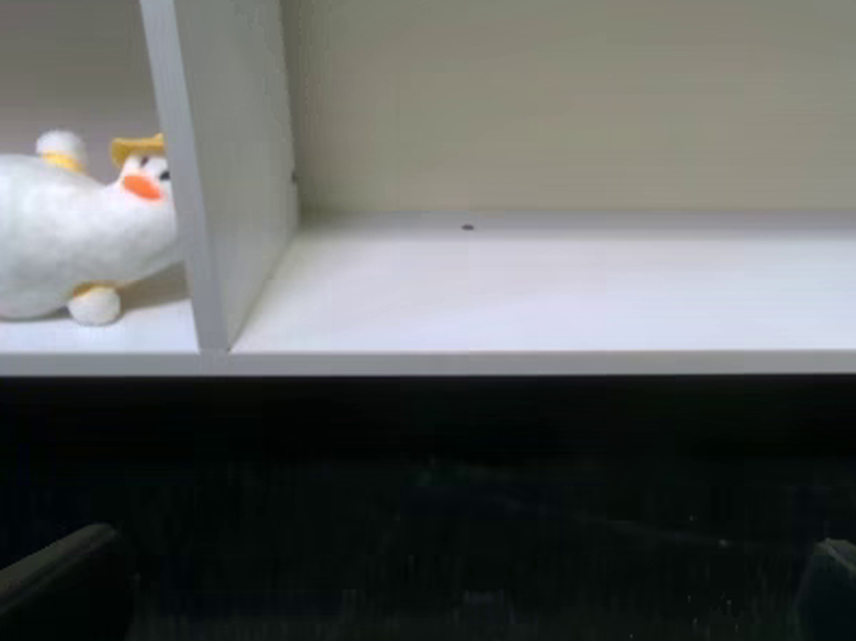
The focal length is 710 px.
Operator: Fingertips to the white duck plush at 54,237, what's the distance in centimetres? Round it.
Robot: 29 cm
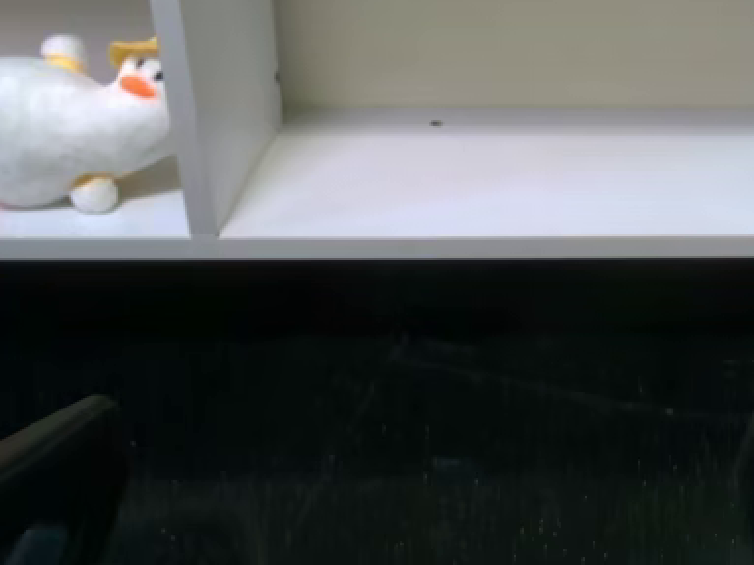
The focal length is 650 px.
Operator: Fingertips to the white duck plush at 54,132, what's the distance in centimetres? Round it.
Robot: 29 cm
